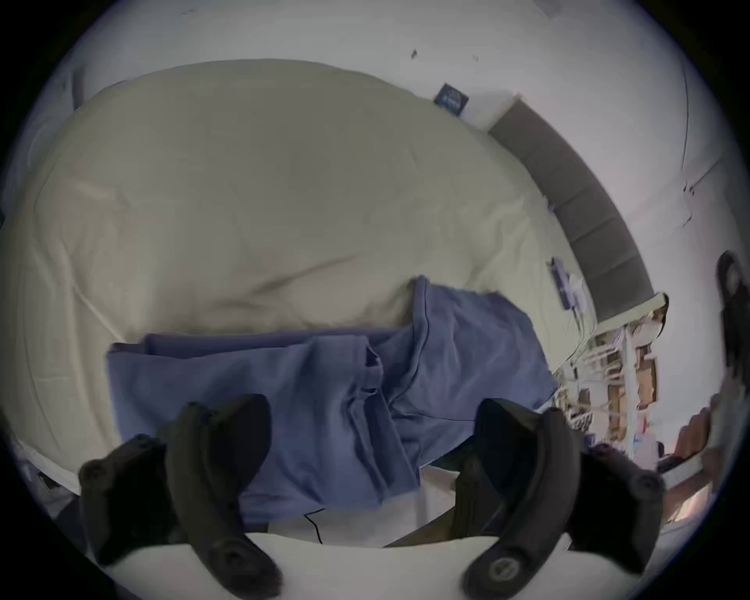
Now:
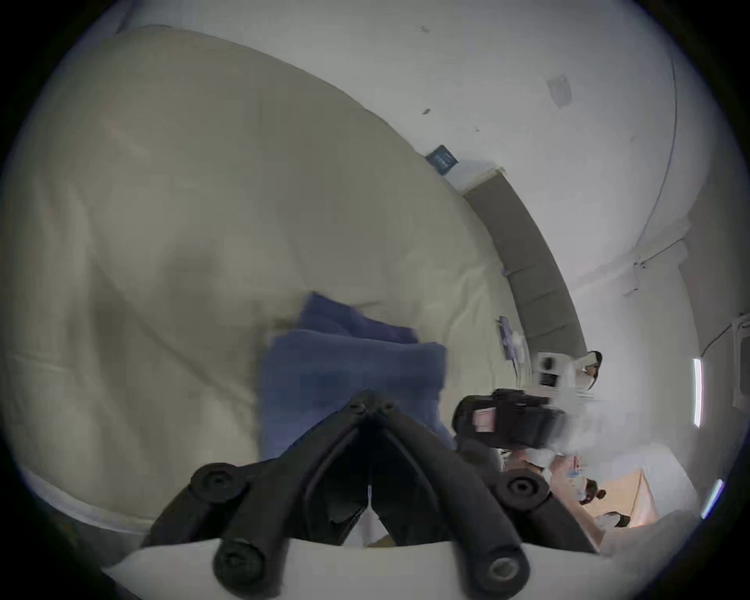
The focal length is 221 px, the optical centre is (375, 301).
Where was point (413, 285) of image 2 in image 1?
[414, 225]
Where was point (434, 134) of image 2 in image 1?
[434, 76]
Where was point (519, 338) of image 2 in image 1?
[578, 282]
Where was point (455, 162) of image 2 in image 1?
[466, 98]
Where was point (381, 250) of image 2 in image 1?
[357, 190]
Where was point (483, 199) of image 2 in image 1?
[508, 132]
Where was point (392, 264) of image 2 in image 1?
[376, 203]
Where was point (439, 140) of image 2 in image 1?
[442, 80]
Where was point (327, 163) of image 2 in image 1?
[282, 122]
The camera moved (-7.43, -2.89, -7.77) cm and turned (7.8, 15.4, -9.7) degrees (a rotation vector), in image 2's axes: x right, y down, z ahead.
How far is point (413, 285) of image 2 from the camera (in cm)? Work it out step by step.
Same point in image 1: (414, 225)
Lens distortion: small
Corrected for the turn = (414, 225) rotated by (-7.8, -15.4, 9.7) degrees = (363, 261)
Parallax in x = 363 − 413 = -50 px
Pixels from centre = 363 − 375 = -12 px
Depth = (focal length × move right − pixels from centre × move ahead) / parallax = (221 × (-7.43) − (-12) × (-7.77)) / (-50) = (-1642.03 − 93.24) / (-50) = -1735.27 / (-50) = 34.7 cm
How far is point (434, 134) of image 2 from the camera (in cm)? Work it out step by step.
Same point in image 1: (434, 76)
Lens distortion: too large to triangulate
Depth ≈ 91.3 cm
